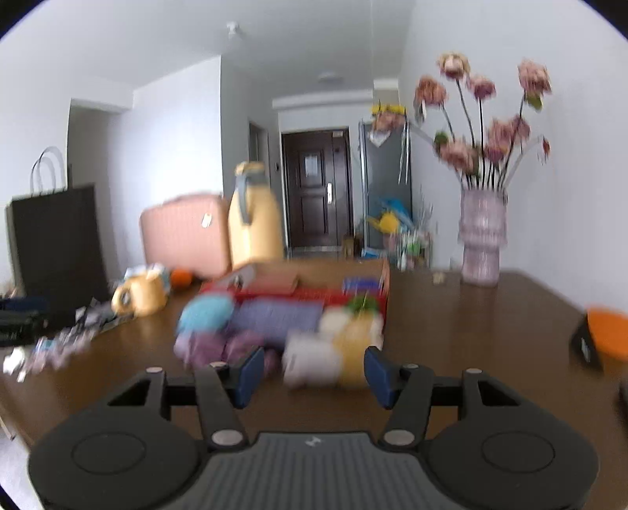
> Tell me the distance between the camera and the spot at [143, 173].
2.95 m
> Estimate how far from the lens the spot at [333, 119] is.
4.47 m
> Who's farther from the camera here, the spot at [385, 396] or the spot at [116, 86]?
the spot at [116, 86]
